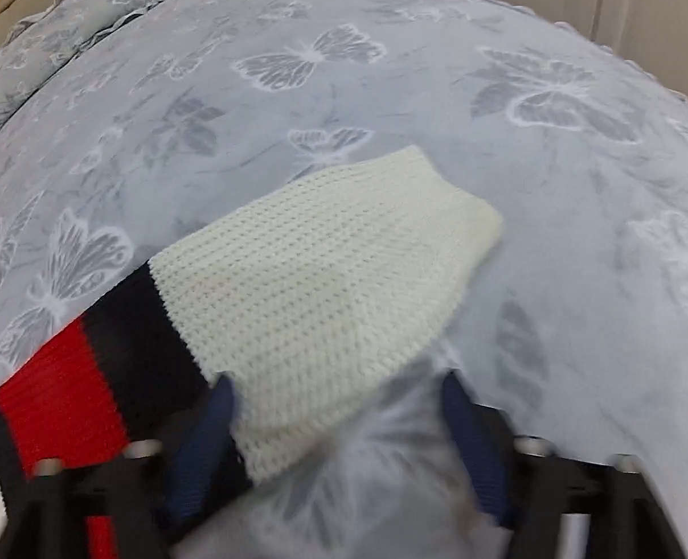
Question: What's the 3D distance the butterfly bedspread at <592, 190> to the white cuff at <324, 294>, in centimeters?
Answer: approx. 14.9 cm

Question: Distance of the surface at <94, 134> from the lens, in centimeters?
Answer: approx. 28.3 cm

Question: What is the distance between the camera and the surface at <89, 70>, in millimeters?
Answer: approx. 478 mm

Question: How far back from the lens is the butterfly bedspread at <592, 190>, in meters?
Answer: approx. 0.148 m

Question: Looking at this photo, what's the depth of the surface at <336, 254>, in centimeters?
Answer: approx. 14.5 cm

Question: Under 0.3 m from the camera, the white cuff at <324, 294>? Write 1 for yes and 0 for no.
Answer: 1

